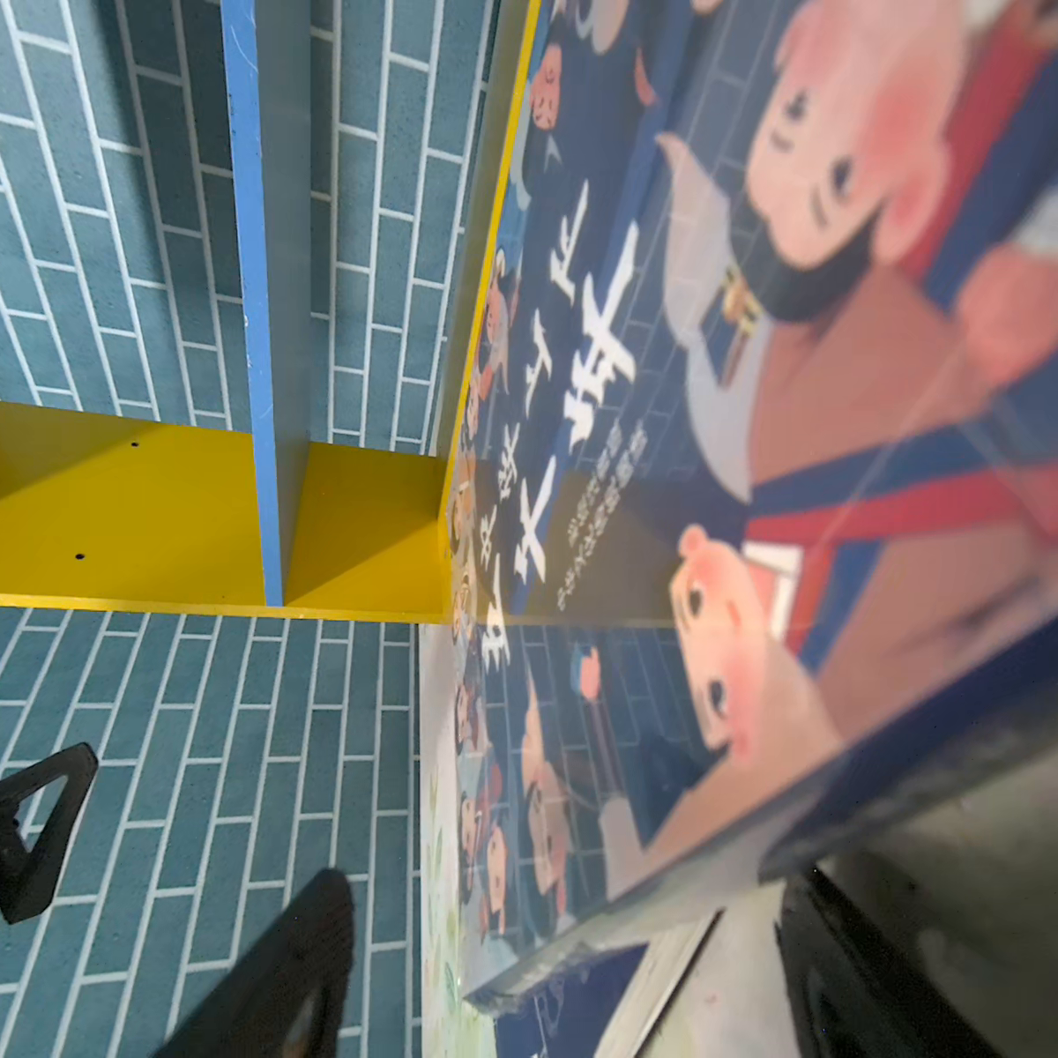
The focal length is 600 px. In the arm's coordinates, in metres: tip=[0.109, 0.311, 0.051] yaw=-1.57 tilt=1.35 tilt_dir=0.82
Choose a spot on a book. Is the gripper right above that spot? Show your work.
Book: pixel (932, 310)
Going straight down, the gripper lands at: (572, 893)
Error right in the picture: about 0.072 m
Error up in the picture: about 0.052 m
Picture right, in the arm's axes = (cos(yaw), sin(yaw)) = (cos(-1.57), sin(-1.57)) = (0.001, -1.000)
Picture up, in the arm's axes = (-sin(yaw), cos(yaw)) = (1.000, 0.001)
Move = error right * picture right + error up * picture up = 0.072 * (0.001, -1.000) + 0.052 * (1.000, 0.001) = (0.052, -0.072) m
New position = tip + move = (0.109, 0.311) + (0.052, -0.072) = (0.161, 0.239) m
Distance to move = sqrt(0.052^2 + (-0.072)^2) = 0.089 m
Lined up (within 0.02 m)? 0.089 >= 0.02, so no
